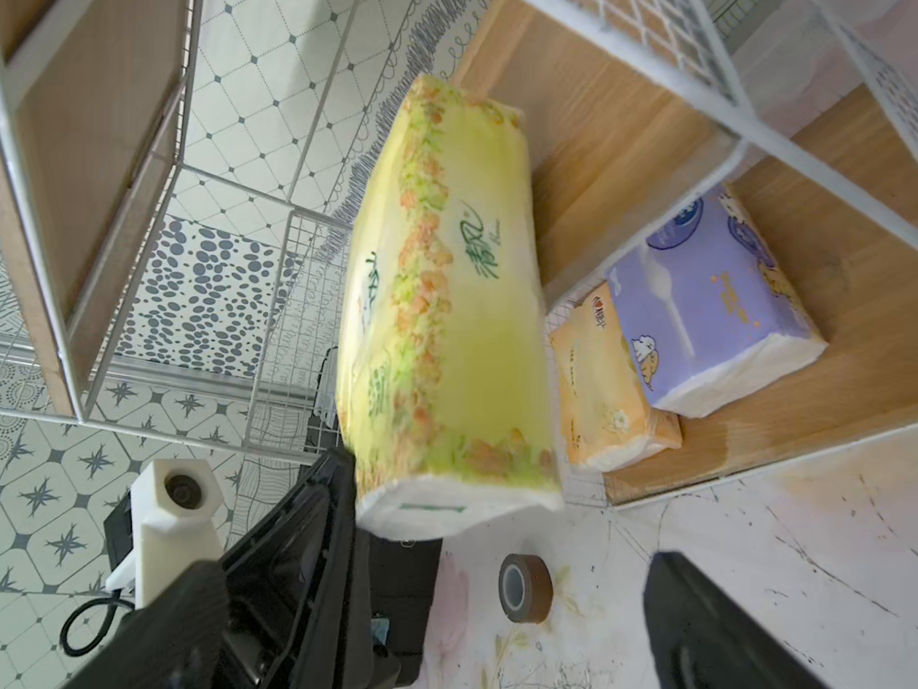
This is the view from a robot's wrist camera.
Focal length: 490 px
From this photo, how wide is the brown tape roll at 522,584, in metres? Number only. 0.058
